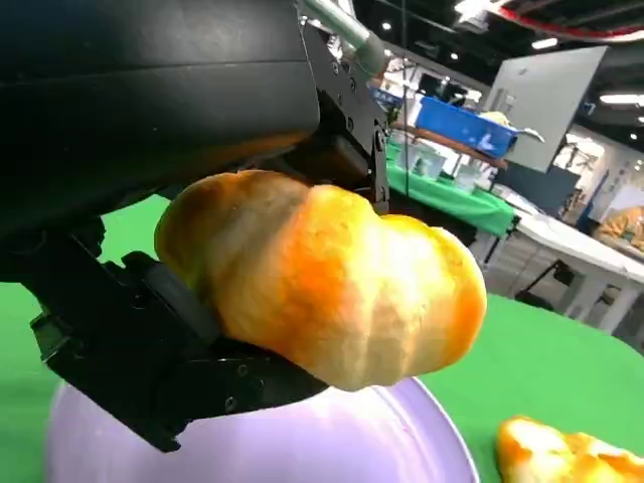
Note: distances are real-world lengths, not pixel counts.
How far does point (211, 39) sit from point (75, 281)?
0.051m

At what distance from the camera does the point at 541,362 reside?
1.338 feet

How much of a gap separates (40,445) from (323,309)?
14.6cm

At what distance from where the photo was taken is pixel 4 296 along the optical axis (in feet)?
0.736

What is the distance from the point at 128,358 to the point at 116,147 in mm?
45

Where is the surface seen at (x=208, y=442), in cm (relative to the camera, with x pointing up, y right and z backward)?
(-9.1, -5.4, -17.9)

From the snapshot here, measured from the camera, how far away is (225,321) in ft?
0.313

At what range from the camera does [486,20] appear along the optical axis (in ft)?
13.610

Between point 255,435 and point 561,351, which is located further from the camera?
point 561,351

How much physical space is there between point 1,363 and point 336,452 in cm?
16.6

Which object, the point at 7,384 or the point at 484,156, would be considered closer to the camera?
the point at 7,384

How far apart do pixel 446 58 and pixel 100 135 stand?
501.8 cm

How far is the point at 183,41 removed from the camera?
0.064m

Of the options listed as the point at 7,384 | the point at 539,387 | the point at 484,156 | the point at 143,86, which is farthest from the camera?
the point at 484,156

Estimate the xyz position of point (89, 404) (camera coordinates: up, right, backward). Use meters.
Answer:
(-0.068, -0.099, -0.164)

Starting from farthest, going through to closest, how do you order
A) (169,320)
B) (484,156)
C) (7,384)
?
(484,156)
(7,384)
(169,320)

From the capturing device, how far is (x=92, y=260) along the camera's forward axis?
2.92 inches

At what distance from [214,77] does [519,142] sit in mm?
1432

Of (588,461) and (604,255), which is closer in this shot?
(588,461)

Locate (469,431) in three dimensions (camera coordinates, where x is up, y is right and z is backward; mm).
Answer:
(-126, 95, -262)

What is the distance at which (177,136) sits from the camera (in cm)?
6.3

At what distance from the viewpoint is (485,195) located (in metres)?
0.942

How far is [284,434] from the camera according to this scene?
19.9cm
